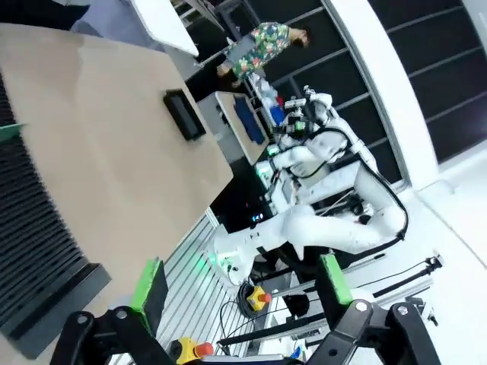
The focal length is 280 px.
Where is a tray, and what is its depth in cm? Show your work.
Position in the image: (184, 116)
Endpoints: (169, 90), (197, 139)
Size in the image = sqrt((197 - 169)**2 + (139 - 90)**2) = 56 px
Physical size ~ 19.0 cm
Distance = focal length * physical size / size in the image = 280 * 19.0 / 56 = 95.0 cm
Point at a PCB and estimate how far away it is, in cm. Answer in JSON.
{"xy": [8, 132], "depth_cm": 27.5}
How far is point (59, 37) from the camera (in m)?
0.46
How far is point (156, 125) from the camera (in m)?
0.74
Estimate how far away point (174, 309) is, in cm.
69.9
